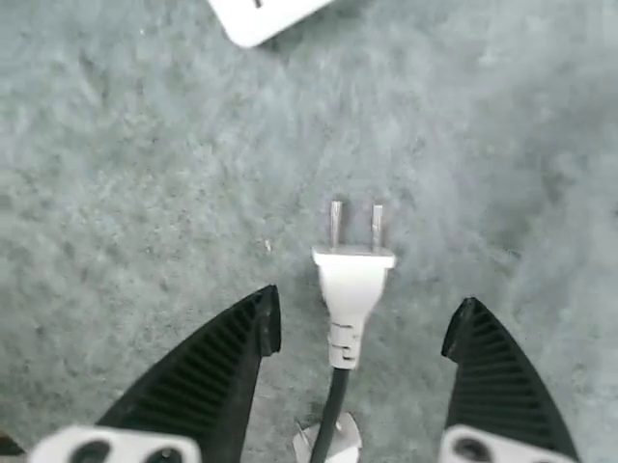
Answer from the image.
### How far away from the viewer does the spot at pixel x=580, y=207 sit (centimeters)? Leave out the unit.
14.1

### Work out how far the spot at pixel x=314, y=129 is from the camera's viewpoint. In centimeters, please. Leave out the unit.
12.5

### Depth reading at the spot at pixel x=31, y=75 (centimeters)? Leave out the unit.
11.4

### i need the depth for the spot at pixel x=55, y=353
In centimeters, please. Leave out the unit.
14.4

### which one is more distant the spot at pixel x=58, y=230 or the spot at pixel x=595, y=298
spot at pixel x=595, y=298

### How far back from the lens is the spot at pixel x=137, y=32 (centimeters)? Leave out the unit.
11.2

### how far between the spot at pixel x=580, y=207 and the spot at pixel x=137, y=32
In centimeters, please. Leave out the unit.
14.1

